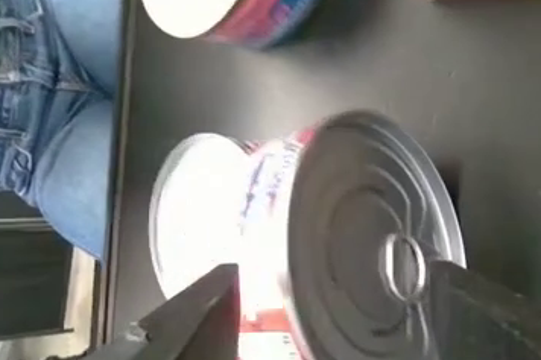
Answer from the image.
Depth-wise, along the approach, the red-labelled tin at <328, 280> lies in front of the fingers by 1.1 centimeters.
